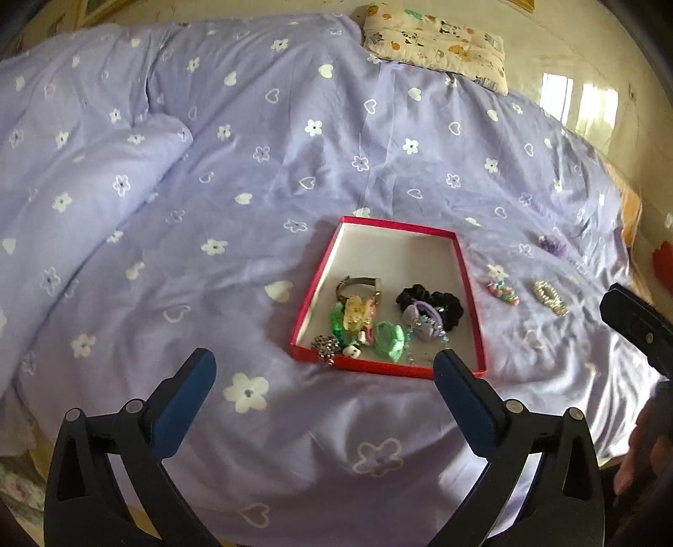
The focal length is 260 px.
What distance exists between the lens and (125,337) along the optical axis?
243 mm

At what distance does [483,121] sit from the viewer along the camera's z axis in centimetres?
51.6

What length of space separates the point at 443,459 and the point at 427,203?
49.6 cm

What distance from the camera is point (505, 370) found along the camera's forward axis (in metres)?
0.241

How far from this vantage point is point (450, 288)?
1.164ft

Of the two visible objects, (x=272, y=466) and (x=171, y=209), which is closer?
(x=272, y=466)

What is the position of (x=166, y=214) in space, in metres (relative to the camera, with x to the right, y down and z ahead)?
(-0.323, -0.127, 0.451)

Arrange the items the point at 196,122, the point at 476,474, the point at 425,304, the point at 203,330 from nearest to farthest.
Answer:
1. the point at 476,474
2. the point at 203,330
3. the point at 425,304
4. the point at 196,122

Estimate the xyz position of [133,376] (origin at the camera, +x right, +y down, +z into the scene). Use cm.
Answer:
(-20.9, 10.9, 21.2)

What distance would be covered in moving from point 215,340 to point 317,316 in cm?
12.6

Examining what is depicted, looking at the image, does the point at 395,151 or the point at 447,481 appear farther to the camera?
the point at 395,151

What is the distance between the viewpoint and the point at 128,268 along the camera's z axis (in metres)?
0.332

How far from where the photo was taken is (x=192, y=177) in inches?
21.28

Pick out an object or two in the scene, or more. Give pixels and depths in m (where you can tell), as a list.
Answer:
- purple flowered bedspread (253,177): 0.544 m
- purple scrunchie (554,244)
- black scrunchie (446,301): 0.312 m
- red box (466,291): 0.327 m
- watch (358,286): 0.361 m
- pearl bracelet (550,297)

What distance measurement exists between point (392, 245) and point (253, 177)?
34.5 cm

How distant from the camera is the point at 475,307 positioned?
0.287 m

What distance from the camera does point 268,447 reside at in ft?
0.596

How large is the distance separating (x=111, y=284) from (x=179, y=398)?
36.3 centimetres
